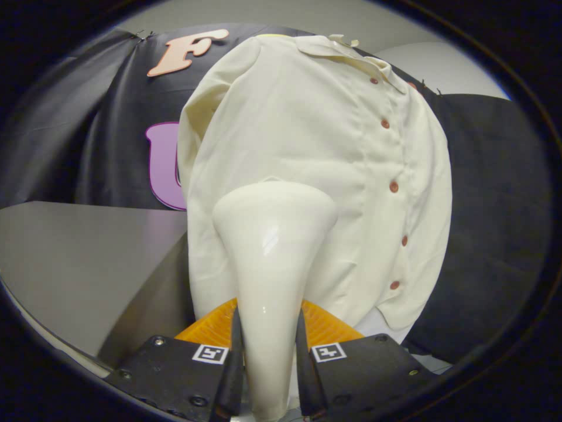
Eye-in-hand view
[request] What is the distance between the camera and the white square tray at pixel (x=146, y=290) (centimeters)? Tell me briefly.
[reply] There isn't a white square tray in this view.
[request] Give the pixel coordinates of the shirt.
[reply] (x=314, y=152)
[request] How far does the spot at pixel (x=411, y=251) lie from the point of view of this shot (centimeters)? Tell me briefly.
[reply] I'd say 23.3 centimeters.
